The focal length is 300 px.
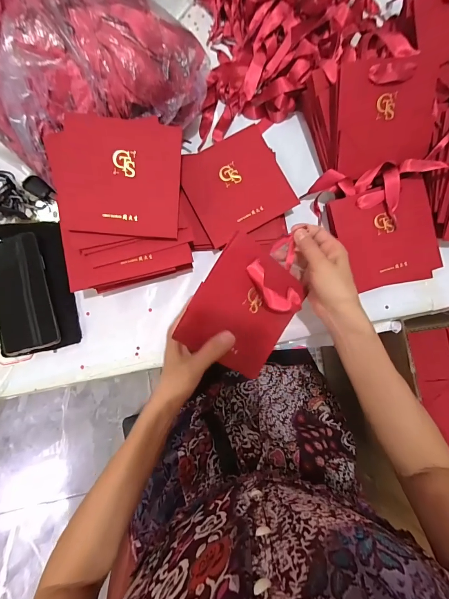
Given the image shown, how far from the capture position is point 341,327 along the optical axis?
1.155ft

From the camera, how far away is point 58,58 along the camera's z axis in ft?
1.12

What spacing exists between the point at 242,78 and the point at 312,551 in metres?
0.61

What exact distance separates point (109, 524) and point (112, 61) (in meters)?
0.52

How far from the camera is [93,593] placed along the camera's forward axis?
0.31 m

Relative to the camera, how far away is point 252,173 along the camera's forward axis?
1.424 ft

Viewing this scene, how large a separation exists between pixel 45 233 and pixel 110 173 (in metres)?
0.15

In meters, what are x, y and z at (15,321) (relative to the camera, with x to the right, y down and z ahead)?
(-0.304, 0.032, 0.431)

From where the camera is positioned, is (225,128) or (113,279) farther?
(225,128)

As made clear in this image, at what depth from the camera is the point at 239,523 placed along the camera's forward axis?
0.27 meters

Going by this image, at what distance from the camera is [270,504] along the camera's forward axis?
295 mm

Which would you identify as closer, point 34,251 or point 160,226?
point 160,226

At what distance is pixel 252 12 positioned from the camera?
467 millimetres

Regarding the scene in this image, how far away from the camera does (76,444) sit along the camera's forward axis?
4.010 ft

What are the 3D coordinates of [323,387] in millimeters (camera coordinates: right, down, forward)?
(180, 161, 539)

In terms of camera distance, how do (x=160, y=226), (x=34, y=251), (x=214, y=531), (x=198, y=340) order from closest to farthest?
(x=214, y=531) → (x=198, y=340) → (x=160, y=226) → (x=34, y=251)

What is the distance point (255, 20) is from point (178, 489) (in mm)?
714

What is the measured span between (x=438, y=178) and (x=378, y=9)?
0.33 m

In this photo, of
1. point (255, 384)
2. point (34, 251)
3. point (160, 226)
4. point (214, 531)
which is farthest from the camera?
point (255, 384)

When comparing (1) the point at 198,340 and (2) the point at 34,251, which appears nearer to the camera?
(1) the point at 198,340

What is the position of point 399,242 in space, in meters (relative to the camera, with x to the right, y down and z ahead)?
(0.258, -0.085, 0.437)

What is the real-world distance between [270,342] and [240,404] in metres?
0.19

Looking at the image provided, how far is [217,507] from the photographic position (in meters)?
0.30
